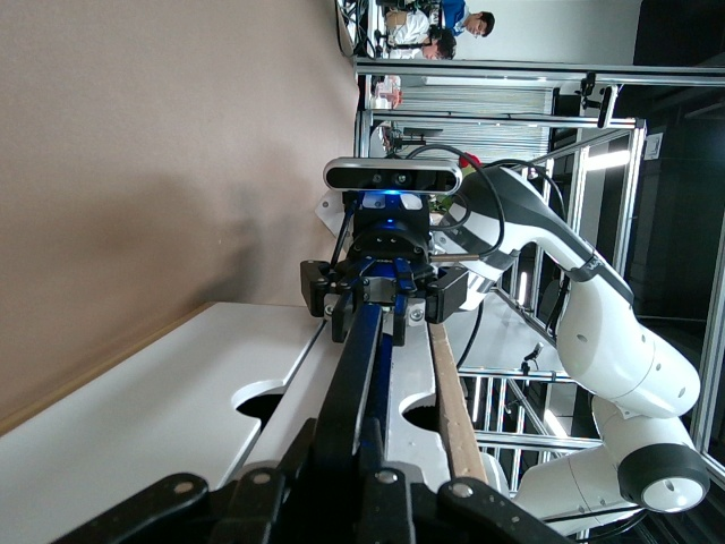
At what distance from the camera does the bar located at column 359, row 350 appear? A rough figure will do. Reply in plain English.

That's 0.19m.

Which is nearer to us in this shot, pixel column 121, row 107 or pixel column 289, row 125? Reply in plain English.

Going with pixel column 121, row 107.

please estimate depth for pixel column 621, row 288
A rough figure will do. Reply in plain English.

Somewhere near 0.51m.

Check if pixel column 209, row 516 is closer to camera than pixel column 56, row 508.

Yes.

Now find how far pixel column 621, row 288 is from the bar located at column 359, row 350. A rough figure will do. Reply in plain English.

0.44m

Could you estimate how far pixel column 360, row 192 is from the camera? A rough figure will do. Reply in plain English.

Around 0.36m.

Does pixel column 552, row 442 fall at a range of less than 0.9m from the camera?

No.

